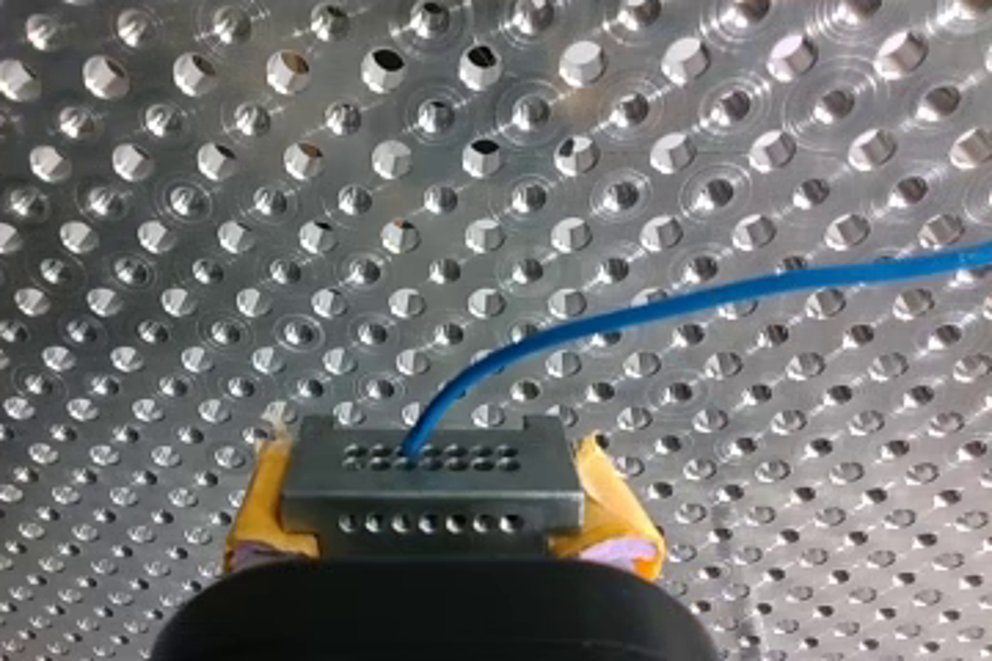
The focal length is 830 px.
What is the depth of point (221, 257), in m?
0.204
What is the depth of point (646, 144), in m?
0.175
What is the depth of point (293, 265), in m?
0.205
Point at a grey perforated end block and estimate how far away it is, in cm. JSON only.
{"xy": [472, 499], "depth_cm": 11.0}
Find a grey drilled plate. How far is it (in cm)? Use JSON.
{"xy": [205, 213], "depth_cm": 19.7}
